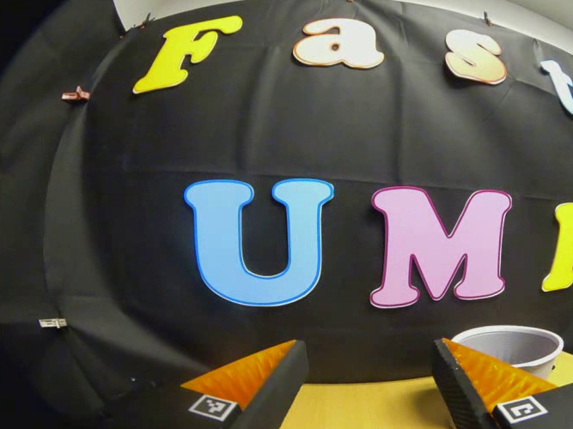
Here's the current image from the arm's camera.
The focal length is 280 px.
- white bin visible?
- yep
